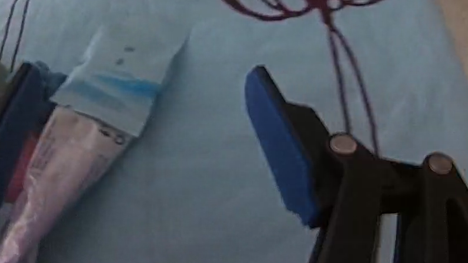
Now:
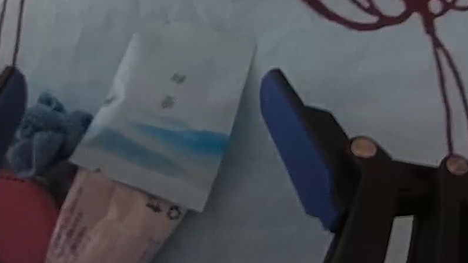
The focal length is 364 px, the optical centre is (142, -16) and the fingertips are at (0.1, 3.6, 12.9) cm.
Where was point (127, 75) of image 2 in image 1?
[95, 47]
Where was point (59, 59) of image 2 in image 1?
[50, 42]
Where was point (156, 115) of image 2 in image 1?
[111, 69]
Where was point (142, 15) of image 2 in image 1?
[111, 11]
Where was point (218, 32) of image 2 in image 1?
[163, 21]
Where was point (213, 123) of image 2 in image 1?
[150, 76]
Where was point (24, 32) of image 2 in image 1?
[26, 26]
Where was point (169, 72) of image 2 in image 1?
[124, 45]
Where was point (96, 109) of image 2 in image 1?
[71, 70]
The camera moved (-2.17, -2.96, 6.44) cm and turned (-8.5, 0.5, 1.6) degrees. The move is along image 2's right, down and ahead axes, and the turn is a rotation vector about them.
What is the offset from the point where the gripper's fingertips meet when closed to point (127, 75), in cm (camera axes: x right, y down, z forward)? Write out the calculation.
Match in image 1: (95, 47)
Lens distortion: small
Without the rotation = (95, 47) rotated by (8.5, -0.5, -1.6) degrees = (93, -6)
Disparity in y = -6 - 75 = -81 px
Pixels from centre = -6 - (-16) = 10 px
Depth = (focal length * move down - pixels from centre * move ahead) / disparity = (364 * (-2.96) - 10 * 6.44) / (-81) = (-1077.44 - 64.4) / (-81) = -1141.84 / (-81) = 14.1 cm
Right of the camera = (x - centre x) * depth / focal length = (127 - 142) * 14.1 / 364 = -0.6 cm
Down from the camera = (y - centre y) * depth / focal length = (75 - (-16)) * 14.1 / 364 = 3.5 cm
Offset = (right, down, depth) - fingertips = (-0.6, 3.5, 14.1) - (0.1, 3.6, 12.9) = (-0.7, -0.1, 1.2) cm
Between the fingers? maybe
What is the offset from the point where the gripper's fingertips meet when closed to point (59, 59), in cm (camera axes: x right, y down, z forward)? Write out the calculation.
Match in image 1: (50, 42)
Lens distortion: small
Without the rotation = (50, 42) rotated by (8.5, -0.5, -1.6) degrees = (49, -10)
Disparity in y = -10 - 59 = -69 px
Pixels from centre = -10 - (-16) = 6 px
Depth = (focal length * move down - pixels from centre * move ahead) / disparity = (364 * (-2.96) - 6 * 6.44) / (-69) = (-1077.44 - 38.64) / (-69) = -1116.08 / (-69) = 16.2 cm
Right of the camera = (x - centre x) * depth / focal length = (59 - 142) * 16.2 / 364 = -3.7 cm
Down from the camera = (y - centre y) * depth / focal length = (59 - (-16)) * 16.2 / 364 = 3.3 cm
Offset = (right, down, depth) - fingertips = (-3.7, 3.3, 16.2) - (0.1, 3.6, 12.9) = (-3.8, -0.3, 3.3) cm
Between the fingers? no
